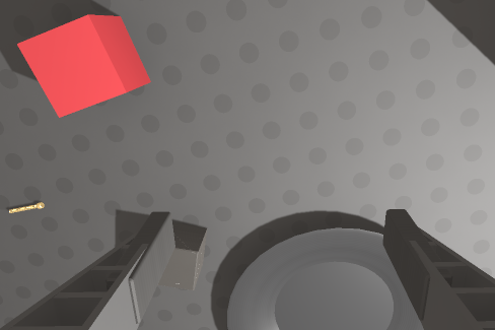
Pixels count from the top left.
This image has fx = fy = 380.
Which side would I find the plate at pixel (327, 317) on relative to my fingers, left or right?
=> Right.
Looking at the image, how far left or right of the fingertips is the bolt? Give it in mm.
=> Left: 195 mm.
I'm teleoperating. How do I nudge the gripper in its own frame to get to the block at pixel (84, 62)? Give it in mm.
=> Left: 110 mm, then up: 42 mm, then forward: 117 mm.
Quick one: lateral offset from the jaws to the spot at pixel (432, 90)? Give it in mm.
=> Right: 107 mm.
